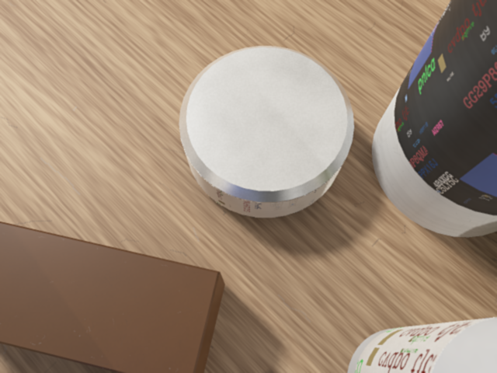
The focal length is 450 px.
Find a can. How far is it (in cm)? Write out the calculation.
Location: (265, 130)
Edges: (186, 91), (339, 168)
Size in pixels = √((339 - 186)² + (168 - 91)²) = 171 px
Real size ≈ 8.3 cm
Depth = focal length × real size / size in pixels = 450 × 8.3 / 171 = 21.8 cm
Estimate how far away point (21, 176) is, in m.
0.240
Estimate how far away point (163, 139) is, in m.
0.247
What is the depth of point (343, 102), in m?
0.215
